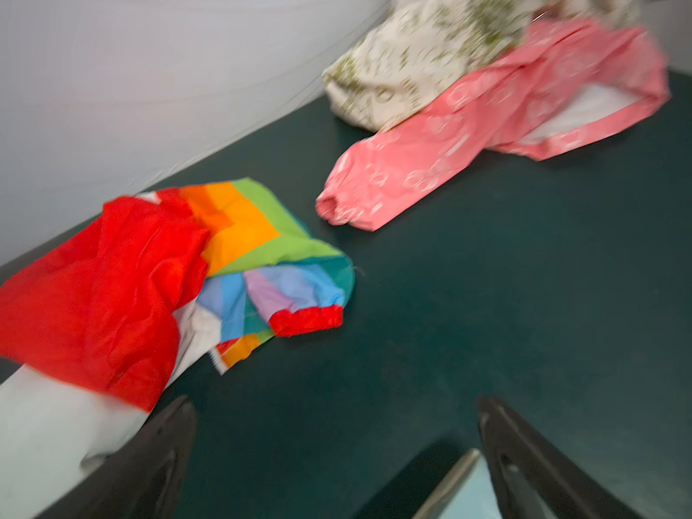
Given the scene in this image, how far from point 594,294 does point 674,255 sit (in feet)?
0.31

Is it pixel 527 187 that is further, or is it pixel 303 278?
pixel 527 187

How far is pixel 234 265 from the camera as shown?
31.8 centimetres

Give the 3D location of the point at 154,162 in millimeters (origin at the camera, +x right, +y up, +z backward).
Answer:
(-307, 145, -453)

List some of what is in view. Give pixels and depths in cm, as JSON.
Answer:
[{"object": "pink cloth", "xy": [463, 139], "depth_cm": 39.9}]

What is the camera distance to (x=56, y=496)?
0.21 meters

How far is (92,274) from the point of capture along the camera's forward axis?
0.921ft

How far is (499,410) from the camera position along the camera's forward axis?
8.8 centimetres

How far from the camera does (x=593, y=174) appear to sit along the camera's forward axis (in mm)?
374

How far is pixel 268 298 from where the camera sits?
315mm

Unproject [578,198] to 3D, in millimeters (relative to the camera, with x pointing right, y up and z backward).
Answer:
(280, 69, -358)

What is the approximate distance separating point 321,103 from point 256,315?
1.342 ft

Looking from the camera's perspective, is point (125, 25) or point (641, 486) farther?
point (125, 25)

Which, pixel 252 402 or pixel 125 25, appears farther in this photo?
pixel 125 25

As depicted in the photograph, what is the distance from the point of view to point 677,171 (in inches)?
14.12

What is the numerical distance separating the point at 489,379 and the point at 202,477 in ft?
0.88

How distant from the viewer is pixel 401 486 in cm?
23.6

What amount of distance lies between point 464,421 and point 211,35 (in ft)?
1.79
